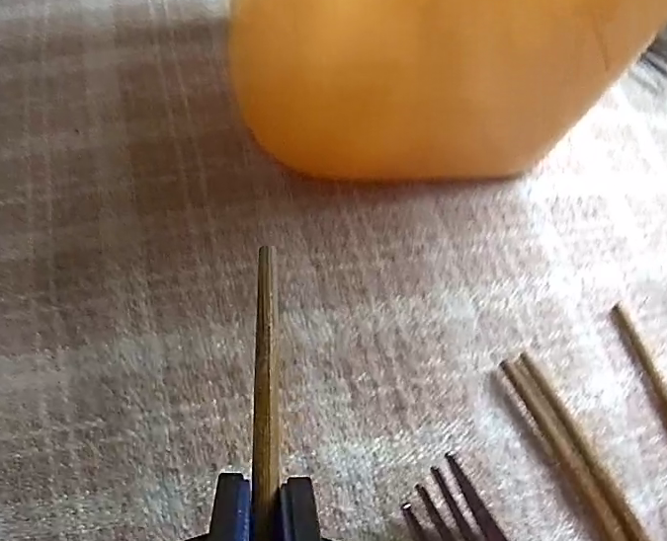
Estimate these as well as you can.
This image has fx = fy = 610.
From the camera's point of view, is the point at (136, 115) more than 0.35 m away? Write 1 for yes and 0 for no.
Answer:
0
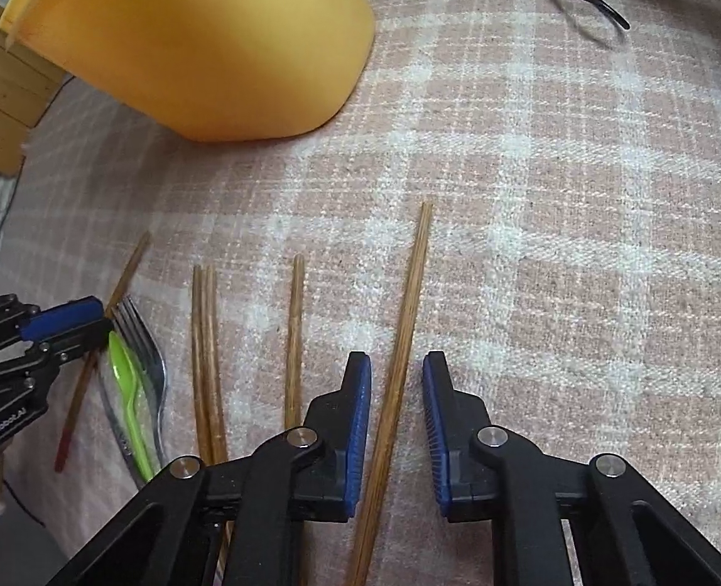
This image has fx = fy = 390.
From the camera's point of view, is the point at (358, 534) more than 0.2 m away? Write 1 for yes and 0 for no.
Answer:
0
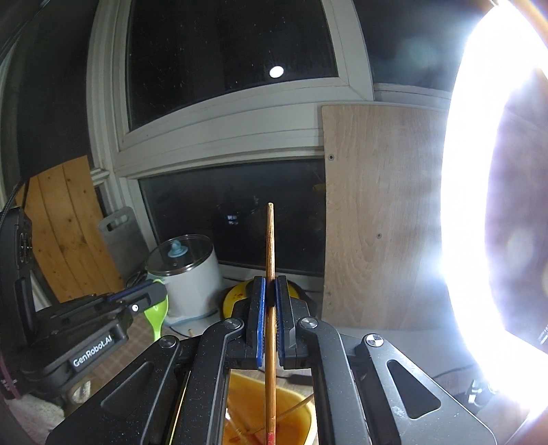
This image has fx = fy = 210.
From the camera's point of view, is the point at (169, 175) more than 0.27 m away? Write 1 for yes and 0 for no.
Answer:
1
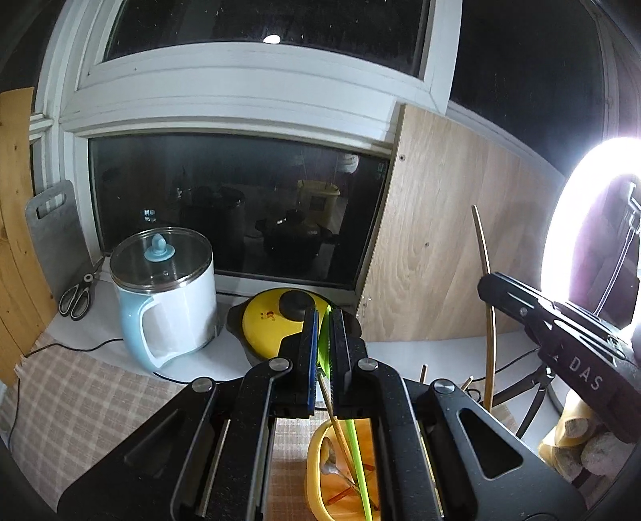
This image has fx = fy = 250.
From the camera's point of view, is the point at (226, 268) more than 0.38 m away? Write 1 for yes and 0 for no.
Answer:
1
